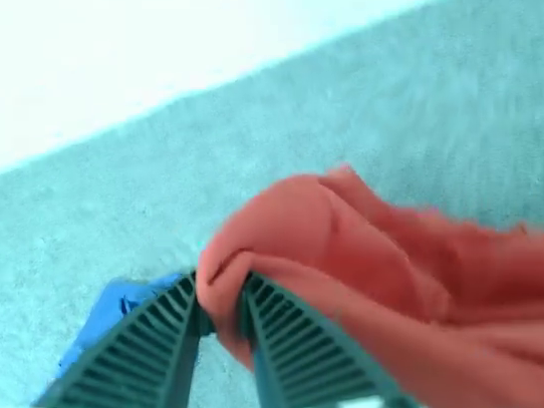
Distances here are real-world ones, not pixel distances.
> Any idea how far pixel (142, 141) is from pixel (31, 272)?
6.9 in
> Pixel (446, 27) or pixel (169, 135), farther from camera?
Pixel (169, 135)
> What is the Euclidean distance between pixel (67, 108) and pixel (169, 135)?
5.3 in
